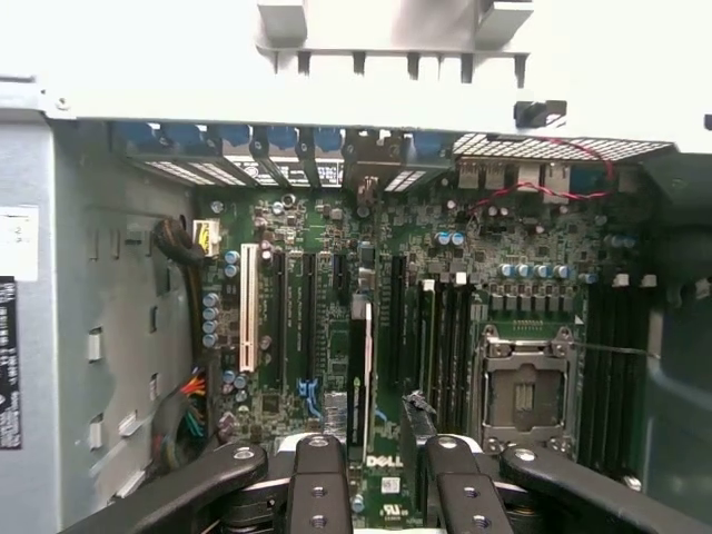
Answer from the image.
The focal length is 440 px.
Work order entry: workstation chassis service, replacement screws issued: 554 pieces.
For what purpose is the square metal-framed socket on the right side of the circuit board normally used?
It is normally used to hold a processor and connect it to the board.
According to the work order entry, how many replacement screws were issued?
554 pieces
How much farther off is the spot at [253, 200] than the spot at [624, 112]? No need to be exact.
Around 6 inches.
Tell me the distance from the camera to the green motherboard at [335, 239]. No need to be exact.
Around 12 inches.
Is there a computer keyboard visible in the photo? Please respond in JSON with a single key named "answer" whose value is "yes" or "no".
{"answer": "no"}
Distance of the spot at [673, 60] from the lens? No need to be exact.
Around 13 inches.
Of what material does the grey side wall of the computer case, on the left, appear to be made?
It appears to be made of sheet metal.
